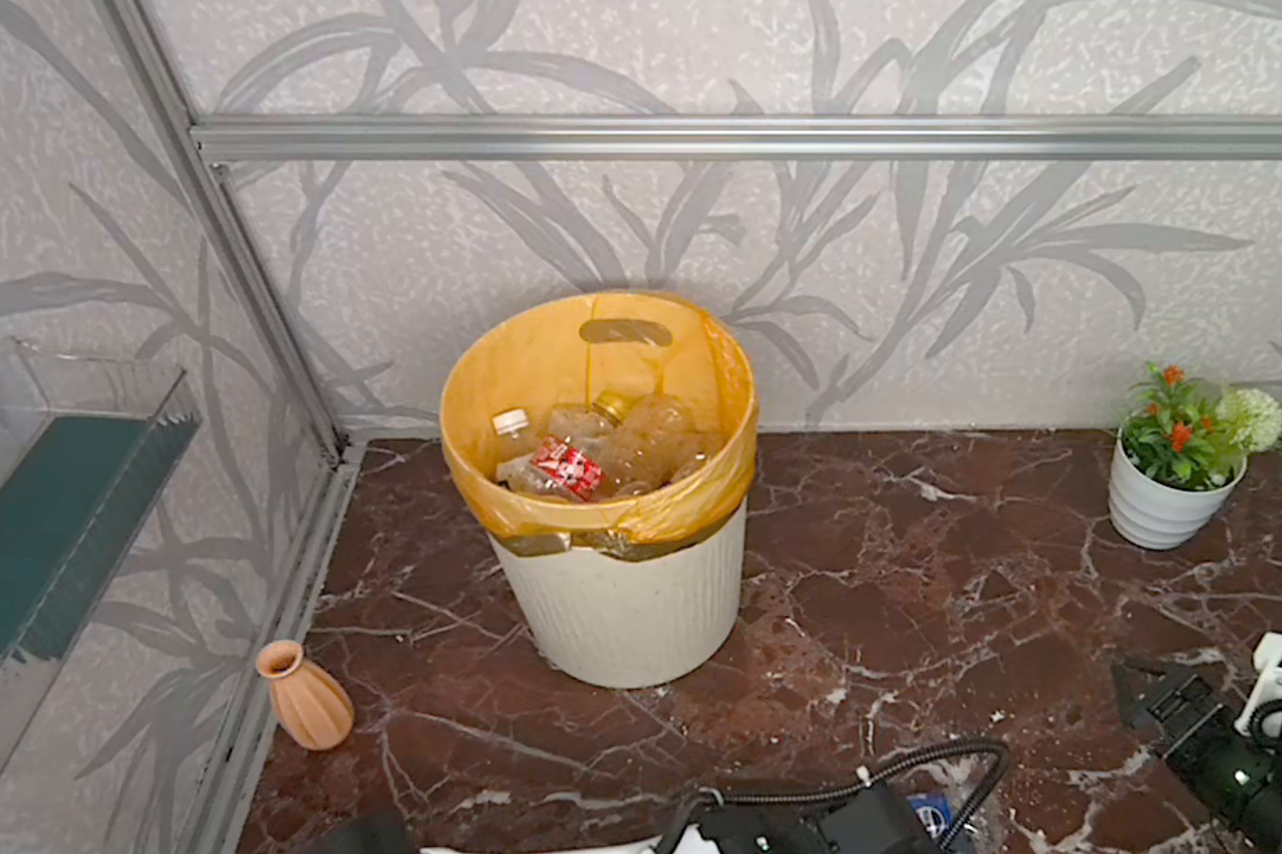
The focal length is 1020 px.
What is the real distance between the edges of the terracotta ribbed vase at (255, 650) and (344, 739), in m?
0.118
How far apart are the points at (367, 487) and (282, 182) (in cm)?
34.4
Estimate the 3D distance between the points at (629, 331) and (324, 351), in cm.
42.9
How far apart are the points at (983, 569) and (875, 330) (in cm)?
29.8
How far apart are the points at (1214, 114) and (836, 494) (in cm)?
53.6
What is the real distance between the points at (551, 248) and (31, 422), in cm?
49.1
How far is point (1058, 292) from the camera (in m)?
1.125
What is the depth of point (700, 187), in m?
1.025
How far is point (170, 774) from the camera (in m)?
0.963
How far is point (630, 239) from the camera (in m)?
1.074
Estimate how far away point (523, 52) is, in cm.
91.7
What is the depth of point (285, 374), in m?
1.144
